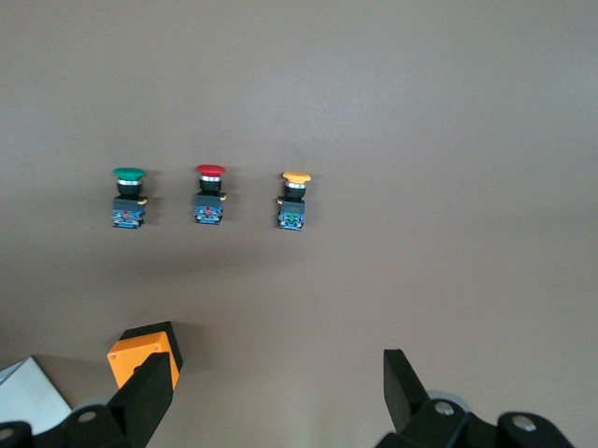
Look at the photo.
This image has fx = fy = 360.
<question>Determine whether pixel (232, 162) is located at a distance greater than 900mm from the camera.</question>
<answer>no</answer>
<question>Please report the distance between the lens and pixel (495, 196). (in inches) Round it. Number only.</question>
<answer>22</answer>
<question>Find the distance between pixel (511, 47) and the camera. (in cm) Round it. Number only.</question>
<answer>50</answer>
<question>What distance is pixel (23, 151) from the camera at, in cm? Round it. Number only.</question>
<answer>47</answer>
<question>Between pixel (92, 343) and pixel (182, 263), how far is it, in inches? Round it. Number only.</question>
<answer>7</answer>
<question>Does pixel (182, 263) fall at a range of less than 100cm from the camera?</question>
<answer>yes</answer>
